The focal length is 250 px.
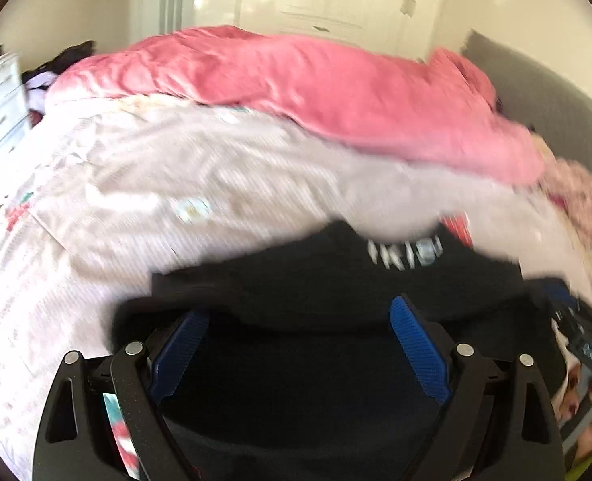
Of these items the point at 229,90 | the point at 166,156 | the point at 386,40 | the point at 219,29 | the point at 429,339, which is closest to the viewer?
the point at 429,339

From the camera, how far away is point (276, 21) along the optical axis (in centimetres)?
158.0

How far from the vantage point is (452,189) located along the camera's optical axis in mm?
330

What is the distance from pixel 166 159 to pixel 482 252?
16.19 inches

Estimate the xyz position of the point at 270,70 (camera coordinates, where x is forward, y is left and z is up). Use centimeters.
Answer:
(35.1, 4.5, 29.0)

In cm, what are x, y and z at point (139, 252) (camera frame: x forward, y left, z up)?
(18.1, 13.3, -1.1)

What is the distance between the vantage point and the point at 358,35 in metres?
1.724

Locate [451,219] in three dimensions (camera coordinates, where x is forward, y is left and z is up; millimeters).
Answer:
(273, -200, 25)

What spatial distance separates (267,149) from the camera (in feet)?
0.974

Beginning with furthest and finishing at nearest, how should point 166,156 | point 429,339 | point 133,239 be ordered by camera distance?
point 166,156 → point 133,239 → point 429,339

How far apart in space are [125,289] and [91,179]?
0.161 meters

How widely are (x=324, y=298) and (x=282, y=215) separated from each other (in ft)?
0.322

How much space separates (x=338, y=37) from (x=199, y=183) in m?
2.460

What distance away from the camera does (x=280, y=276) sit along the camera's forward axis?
0.187 m

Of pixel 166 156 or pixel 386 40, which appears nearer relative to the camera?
pixel 166 156

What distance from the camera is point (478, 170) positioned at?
348 millimetres

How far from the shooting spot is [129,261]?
6.86 inches

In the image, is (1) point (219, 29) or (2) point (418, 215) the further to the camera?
(1) point (219, 29)

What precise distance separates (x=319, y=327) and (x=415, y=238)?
0.147 meters

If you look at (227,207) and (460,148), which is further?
(460,148)

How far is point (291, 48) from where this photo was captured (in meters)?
0.332

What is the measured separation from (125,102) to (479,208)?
2.274 ft

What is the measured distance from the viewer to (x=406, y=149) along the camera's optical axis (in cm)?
32.7
